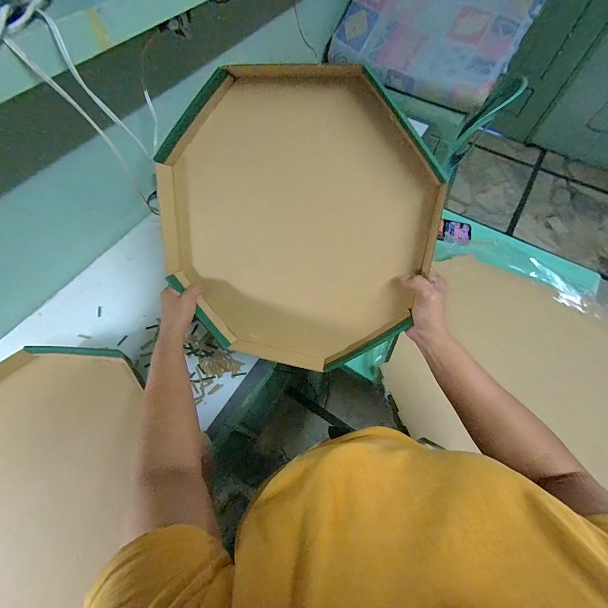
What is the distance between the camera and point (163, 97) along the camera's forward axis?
26.81 inches

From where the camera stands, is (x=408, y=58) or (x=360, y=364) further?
(x=408, y=58)

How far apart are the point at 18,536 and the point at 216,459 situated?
0.292m

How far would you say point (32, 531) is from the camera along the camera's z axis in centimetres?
44.4

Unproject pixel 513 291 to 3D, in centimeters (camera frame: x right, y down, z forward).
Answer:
(56.3, -3.3, 78.7)

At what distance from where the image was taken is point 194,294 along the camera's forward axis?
51.5 centimetres

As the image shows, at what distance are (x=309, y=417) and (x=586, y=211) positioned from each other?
7.273 feet

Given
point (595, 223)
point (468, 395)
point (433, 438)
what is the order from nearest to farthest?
point (468, 395), point (433, 438), point (595, 223)

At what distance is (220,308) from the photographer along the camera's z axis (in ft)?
1.766

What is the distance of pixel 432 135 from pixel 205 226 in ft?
3.478

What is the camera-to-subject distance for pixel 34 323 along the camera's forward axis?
698 mm

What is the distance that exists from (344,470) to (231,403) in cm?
43.1

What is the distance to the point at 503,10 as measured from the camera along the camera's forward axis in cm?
104.0

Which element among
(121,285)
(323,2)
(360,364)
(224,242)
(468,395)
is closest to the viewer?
(468,395)

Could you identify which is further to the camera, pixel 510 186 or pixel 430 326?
pixel 510 186

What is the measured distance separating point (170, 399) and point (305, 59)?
1315mm

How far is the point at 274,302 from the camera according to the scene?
0.529 m

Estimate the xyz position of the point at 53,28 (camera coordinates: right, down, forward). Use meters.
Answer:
(-0.317, -0.348, 0.369)

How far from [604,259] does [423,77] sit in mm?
1581

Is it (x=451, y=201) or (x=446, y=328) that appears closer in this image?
(x=446, y=328)

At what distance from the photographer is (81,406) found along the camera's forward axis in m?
0.543

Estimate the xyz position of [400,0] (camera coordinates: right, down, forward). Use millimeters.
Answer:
(367, -1157, 1115)

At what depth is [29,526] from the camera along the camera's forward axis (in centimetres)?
44.1
